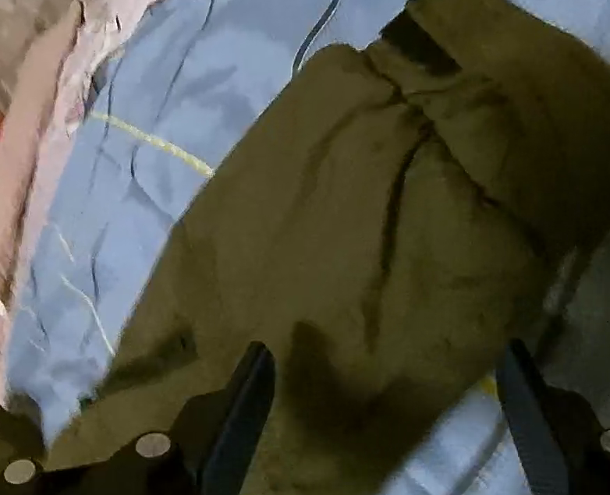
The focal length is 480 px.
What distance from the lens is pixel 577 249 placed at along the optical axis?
0.12 metres

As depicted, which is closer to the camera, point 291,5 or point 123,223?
point 291,5

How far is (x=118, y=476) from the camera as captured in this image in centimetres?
7.0

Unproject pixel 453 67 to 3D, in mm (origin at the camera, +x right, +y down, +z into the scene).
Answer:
(41, -52, 126)

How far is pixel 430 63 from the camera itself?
134 mm

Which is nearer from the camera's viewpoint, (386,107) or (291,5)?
(386,107)

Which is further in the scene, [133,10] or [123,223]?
[133,10]

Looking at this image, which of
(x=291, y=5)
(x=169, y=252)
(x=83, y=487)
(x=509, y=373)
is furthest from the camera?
(x=291, y=5)

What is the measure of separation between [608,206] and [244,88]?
219 millimetres

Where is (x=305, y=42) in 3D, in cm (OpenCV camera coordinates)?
(-0.2, -10.7, 23.6)

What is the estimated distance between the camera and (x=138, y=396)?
0.769 feet

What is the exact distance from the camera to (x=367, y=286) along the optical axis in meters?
0.13

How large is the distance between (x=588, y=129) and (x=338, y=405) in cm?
10.2

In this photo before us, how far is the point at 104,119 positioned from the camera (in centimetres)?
49.3

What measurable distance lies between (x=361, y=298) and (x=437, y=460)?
59 millimetres

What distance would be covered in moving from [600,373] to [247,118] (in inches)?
8.50

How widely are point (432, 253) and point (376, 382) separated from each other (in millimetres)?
41

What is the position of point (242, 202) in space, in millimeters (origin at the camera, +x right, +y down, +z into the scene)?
(-25, -18, 191)

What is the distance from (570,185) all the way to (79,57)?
999 millimetres

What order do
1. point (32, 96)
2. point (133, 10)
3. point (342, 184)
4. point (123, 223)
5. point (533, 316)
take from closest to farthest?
1. point (533, 316)
2. point (342, 184)
3. point (123, 223)
4. point (133, 10)
5. point (32, 96)

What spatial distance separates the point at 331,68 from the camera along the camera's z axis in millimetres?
162

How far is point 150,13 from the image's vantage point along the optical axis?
46.2 cm

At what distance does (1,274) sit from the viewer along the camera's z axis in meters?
0.95
